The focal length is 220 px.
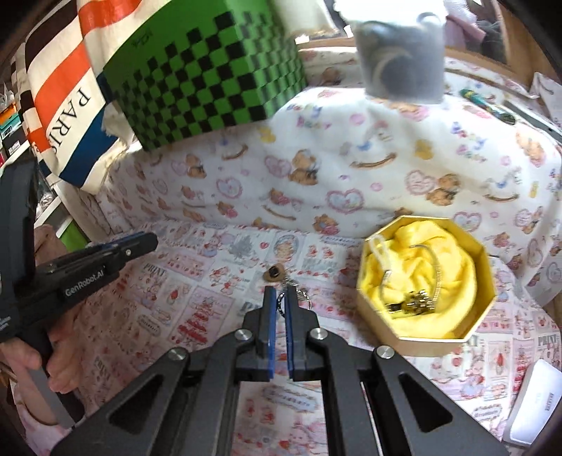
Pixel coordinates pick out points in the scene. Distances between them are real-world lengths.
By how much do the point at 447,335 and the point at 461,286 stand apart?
44 millimetres

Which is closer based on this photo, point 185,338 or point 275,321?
point 275,321

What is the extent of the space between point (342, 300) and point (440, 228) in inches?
4.59

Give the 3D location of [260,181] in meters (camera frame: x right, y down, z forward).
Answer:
(-0.020, -0.058, 0.222)

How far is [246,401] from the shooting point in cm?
13.3

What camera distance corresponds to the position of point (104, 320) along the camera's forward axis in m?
0.220

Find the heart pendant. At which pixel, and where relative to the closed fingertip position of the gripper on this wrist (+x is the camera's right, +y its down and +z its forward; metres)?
[276, 273], offset (-0.005, 0.001, 0.090)

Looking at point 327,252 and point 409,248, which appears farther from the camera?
point 327,252

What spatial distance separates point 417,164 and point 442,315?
120 mm

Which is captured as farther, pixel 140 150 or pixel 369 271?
pixel 140 150

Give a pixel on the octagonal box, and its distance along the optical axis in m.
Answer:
(428, 280), 0.152 m

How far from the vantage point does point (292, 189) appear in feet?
0.695

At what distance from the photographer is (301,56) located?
189 mm

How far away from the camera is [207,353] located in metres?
0.071

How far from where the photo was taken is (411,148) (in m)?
0.134

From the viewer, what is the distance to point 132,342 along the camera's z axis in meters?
0.187

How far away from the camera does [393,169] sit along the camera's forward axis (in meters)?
0.156

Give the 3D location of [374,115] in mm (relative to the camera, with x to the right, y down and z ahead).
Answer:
(70, -89, 129)

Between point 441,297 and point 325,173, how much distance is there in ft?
0.492
